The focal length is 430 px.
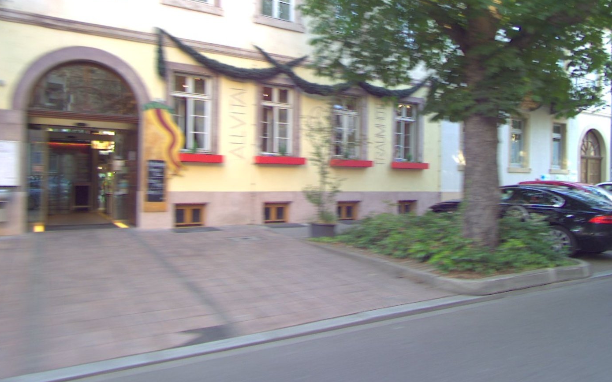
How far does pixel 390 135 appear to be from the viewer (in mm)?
13926

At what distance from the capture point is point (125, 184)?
36.5 feet

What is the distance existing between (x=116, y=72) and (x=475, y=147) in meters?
7.77

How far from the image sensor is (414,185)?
573 inches

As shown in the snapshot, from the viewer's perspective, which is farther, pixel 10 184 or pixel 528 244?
pixel 10 184

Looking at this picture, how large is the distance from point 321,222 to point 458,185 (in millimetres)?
3001

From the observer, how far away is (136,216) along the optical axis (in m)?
10.1

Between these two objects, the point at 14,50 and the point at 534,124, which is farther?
the point at 534,124

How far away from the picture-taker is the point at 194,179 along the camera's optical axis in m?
10.6

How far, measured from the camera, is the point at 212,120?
35.4 feet

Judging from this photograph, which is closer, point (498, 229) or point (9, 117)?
point (498, 229)

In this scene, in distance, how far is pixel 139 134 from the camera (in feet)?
32.3

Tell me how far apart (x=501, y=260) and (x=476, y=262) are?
640 millimetres

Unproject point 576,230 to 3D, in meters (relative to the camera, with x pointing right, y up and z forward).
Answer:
(5.28, -0.73, 8.65)

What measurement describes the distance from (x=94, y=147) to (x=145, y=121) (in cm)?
563

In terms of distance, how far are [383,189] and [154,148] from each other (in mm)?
7158

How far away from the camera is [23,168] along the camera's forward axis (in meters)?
10.1

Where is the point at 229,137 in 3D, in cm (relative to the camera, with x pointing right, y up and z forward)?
(-195, 133, 1100)

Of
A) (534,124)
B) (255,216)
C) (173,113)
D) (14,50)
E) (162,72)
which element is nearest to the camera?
(14,50)

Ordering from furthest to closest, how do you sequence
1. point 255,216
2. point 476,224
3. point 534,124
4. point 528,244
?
point 534,124
point 255,216
point 528,244
point 476,224

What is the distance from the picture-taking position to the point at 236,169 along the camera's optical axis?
11160 mm

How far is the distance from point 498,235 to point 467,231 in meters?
0.86

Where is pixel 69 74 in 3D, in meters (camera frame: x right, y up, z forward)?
(-5.89, 2.79, 10.56)
